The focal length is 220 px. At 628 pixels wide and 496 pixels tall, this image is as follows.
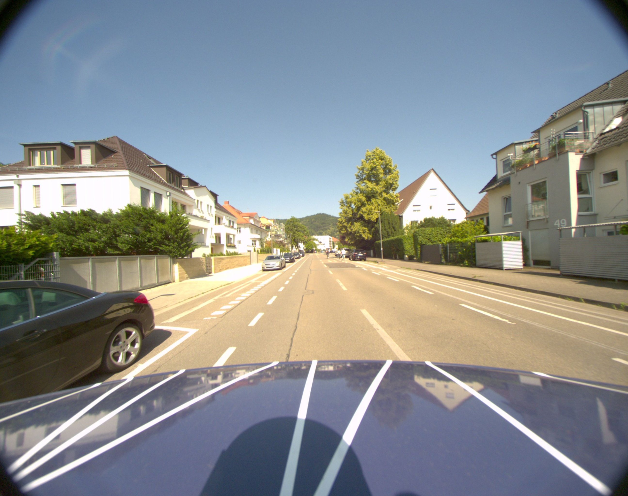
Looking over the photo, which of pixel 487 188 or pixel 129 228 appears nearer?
pixel 129 228

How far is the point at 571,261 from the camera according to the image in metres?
8.76

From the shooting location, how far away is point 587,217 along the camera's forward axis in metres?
11.9

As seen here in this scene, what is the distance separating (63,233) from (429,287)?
18.1 metres

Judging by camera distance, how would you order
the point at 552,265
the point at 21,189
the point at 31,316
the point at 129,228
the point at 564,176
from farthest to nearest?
the point at 21,189 → the point at 552,265 → the point at 564,176 → the point at 129,228 → the point at 31,316

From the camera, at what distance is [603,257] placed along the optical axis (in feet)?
25.6

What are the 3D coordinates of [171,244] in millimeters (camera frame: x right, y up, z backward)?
(-7876, 338, -12059)

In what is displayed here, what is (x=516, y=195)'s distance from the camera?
14.7 meters

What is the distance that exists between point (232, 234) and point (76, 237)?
21.9m

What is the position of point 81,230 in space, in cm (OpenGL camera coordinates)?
(-1210, 105, -1139)

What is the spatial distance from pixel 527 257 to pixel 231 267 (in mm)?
22468

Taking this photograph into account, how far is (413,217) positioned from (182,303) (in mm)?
39229

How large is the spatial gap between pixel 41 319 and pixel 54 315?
0.35ft

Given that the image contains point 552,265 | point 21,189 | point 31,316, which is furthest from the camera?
point 21,189

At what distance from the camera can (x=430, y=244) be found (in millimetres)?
20963

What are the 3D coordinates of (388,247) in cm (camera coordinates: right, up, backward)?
(985, 34, -2981)

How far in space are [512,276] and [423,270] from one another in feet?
19.5

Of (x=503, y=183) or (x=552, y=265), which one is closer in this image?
(x=552, y=265)

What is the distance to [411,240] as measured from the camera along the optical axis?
24.4 m

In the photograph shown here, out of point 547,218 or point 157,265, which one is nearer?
point 157,265

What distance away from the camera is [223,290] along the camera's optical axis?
1072 centimetres

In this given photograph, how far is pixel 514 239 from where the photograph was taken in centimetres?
1487

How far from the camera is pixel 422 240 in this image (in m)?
20.9
